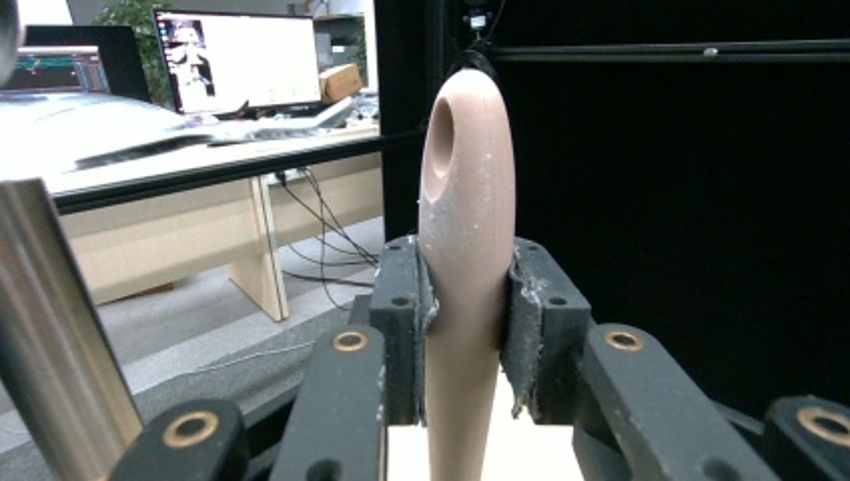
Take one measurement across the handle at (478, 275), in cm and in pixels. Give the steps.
True size ≈ 1.6 cm
Opposite edges: (432, 275), (506, 275)
Size in pixels = 506 − 432 = 74 px
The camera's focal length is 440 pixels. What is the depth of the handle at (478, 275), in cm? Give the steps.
Distance from the camera = focal length × true size / size in pixels = 440 × 1.6 / 74 = 9.5 cm
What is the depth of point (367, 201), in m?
1.919
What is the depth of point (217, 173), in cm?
102.4
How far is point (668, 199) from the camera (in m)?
1.065
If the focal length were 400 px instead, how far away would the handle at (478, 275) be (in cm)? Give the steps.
Distance from the camera = focal length × true size / size in pixels = 400 × 1.6 / 74 = 8.6 cm
